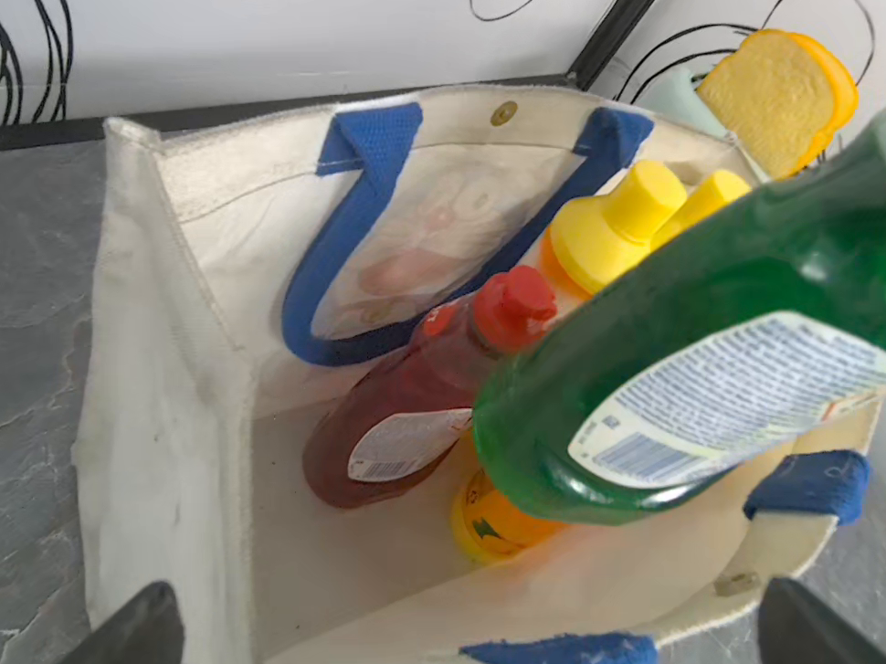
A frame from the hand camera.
[request] A curtain is raised over the photo from its bottom edge. Which of the red bottle at pixel [380, 444] or the blue handle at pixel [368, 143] gets covered first?
[reply] the red bottle
[request] If the blue handle and the red bottle at pixel [380, 444] were slid sideways until both sat on one line of sight from the camera, which would block the view of the other, the blue handle or the red bottle at pixel [380, 444]?
[reply] the blue handle
[request] With +z pointing forward from the camera, does the blue handle have the lesser z coordinate compared with the red bottle at pixel [380, 444]?
[reply] yes
